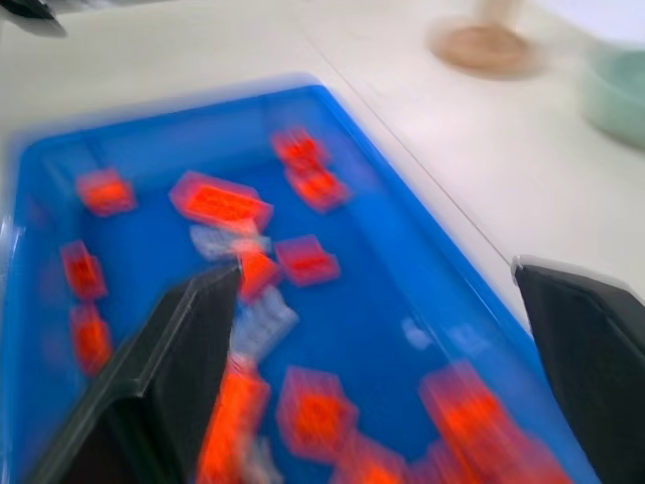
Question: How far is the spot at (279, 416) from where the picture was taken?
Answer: 20.5 cm

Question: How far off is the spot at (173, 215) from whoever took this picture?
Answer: 29.7 cm

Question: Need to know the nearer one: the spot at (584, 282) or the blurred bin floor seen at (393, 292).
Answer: the spot at (584, 282)

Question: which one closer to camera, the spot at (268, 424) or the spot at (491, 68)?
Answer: the spot at (268, 424)

